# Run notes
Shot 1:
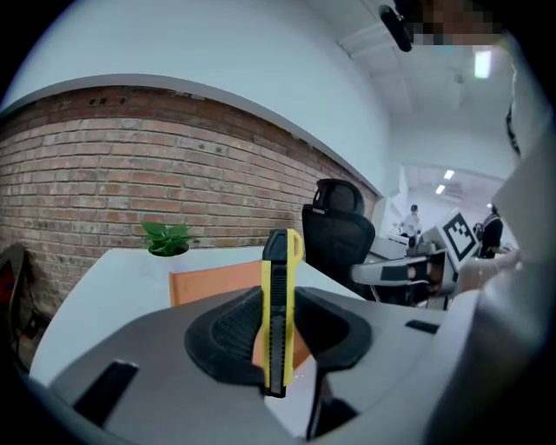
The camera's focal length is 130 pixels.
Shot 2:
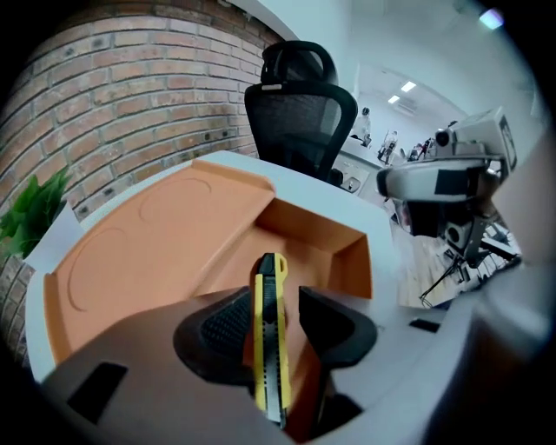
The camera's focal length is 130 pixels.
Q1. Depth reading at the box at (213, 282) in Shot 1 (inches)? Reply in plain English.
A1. Depth: 9.8 inches.

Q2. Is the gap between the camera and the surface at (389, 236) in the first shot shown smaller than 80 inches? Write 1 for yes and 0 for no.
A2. 0

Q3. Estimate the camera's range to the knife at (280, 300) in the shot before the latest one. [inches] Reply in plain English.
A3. It's about 3.9 inches away.

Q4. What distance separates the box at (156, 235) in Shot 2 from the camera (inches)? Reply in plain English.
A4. Looks like 3.4 inches.

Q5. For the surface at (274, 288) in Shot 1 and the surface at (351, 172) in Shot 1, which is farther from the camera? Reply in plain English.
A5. The more distant is the surface at (351, 172) in Shot 1.

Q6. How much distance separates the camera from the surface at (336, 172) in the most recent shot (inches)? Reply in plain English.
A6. I'd say 29.1 inches.

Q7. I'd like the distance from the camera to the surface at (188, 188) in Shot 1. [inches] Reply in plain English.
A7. The camera is 21.4 inches from the surface at (188, 188) in Shot 1.

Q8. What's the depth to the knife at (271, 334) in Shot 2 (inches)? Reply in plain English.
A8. That's 3.4 inches.

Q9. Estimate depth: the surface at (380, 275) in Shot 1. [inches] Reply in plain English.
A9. That's 5.5 inches.

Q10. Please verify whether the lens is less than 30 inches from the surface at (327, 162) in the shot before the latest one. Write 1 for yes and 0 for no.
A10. 0

